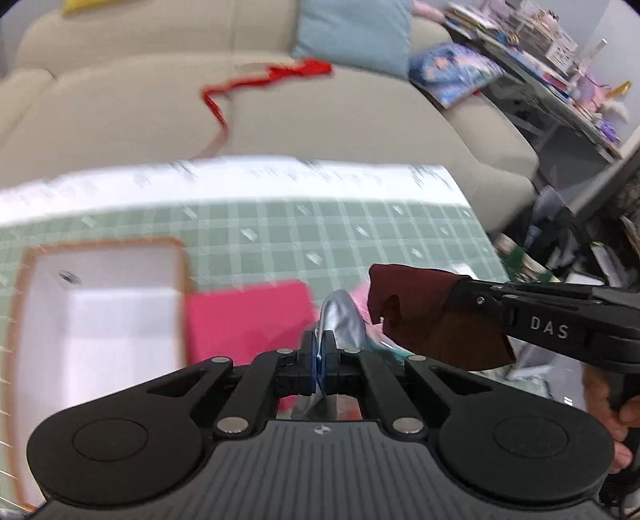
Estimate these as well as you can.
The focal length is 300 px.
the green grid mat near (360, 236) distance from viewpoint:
19.0 inches
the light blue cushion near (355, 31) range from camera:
29.8 inches
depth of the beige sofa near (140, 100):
21.6 inches
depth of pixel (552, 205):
30.7 inches
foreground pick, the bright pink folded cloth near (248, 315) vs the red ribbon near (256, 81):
the bright pink folded cloth
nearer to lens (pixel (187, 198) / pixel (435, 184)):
pixel (187, 198)
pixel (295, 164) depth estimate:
21.2 inches
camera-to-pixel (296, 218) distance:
18.5 inches
